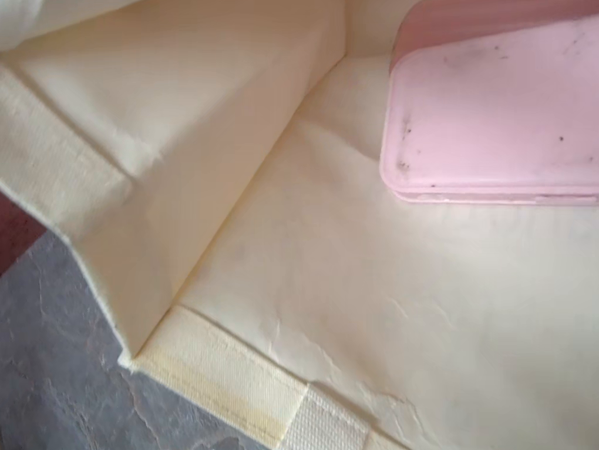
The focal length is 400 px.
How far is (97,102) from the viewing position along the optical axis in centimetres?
14.0

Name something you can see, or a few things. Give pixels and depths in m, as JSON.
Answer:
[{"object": "white handle", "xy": [325, 438], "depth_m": 0.181}]

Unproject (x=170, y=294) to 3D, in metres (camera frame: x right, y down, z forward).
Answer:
(-0.058, 0.029, 0.173)

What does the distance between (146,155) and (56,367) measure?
28.0 cm

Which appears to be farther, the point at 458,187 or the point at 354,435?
the point at 458,187

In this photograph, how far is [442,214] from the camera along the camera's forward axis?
0.244 meters

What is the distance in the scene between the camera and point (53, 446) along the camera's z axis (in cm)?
29.0

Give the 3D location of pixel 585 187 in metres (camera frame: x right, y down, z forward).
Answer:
(0.150, -0.017, 0.216)

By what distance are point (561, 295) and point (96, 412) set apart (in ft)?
1.054

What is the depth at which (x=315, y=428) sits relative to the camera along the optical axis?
0.594 feet

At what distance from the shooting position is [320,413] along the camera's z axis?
184 millimetres

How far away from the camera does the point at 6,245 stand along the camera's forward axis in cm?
49.8

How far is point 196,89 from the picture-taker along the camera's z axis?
0.174 metres

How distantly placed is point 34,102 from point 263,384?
136 millimetres

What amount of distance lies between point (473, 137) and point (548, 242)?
0.235 ft

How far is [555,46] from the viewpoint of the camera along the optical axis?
258mm

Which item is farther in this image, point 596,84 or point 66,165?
point 596,84

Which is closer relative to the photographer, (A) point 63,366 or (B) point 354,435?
(B) point 354,435
